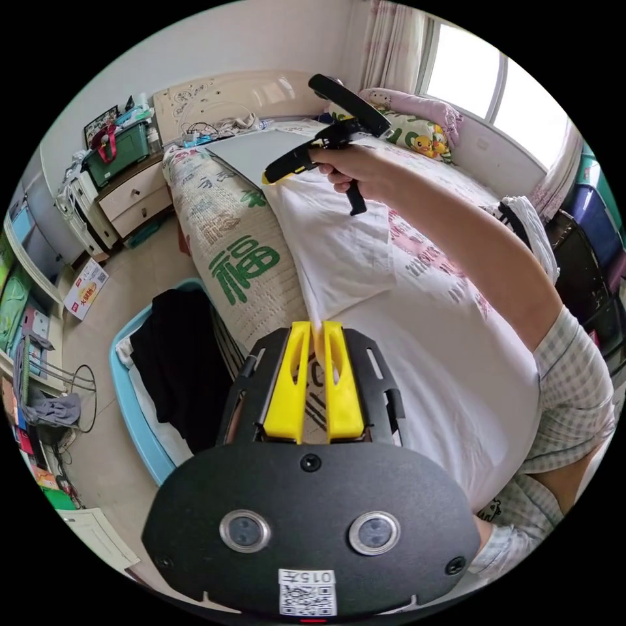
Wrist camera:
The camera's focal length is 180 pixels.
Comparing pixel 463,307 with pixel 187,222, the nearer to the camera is pixel 463,307.
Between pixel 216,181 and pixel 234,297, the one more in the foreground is pixel 234,297.
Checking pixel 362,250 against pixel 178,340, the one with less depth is pixel 362,250.
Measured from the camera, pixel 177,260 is 130 cm away.
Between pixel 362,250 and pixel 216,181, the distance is 74 cm.
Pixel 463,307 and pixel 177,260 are 190 cm apart.
